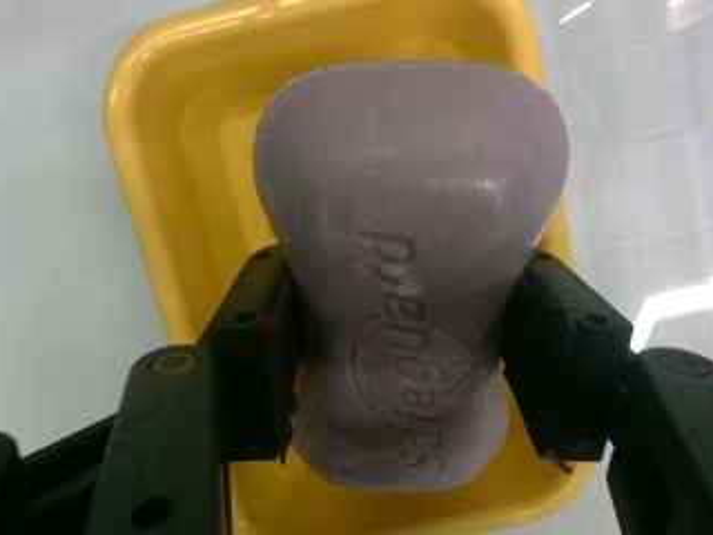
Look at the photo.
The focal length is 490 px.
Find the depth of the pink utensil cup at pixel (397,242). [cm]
Pink utensil cup not visible.
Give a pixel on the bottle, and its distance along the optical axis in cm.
Not in this picture.
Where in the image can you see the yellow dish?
(159,134)
